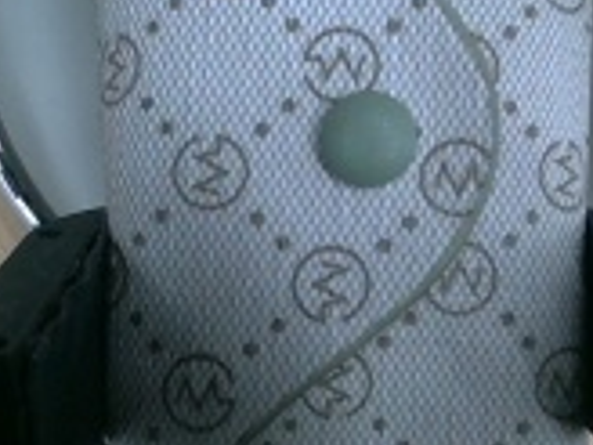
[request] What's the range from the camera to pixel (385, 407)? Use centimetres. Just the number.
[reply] 8.8
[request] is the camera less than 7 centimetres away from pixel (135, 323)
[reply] no
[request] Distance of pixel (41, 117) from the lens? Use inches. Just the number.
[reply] 4.7
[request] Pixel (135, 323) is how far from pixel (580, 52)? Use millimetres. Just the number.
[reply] 58
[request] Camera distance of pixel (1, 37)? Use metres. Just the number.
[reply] 0.114
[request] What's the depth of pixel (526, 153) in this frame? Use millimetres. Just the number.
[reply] 87
